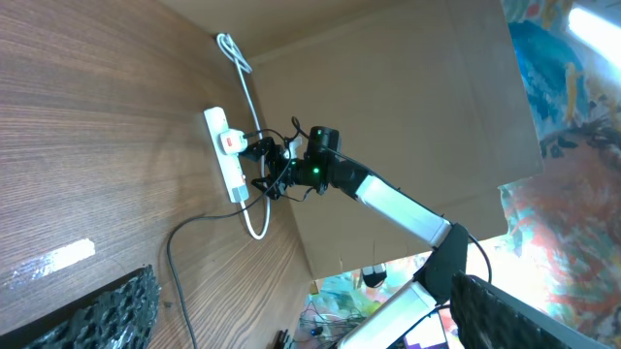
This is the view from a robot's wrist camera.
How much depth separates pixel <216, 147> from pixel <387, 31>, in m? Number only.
0.30

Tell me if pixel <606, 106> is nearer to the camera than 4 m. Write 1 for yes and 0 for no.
1

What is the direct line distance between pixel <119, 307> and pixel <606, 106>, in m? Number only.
3.04

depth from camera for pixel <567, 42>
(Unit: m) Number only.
2.15

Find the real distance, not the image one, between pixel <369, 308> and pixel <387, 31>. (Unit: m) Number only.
2.18

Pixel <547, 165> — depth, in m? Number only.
2.29

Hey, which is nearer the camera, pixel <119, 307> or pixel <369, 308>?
pixel <119, 307>

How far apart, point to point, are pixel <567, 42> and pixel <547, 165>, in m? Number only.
0.86

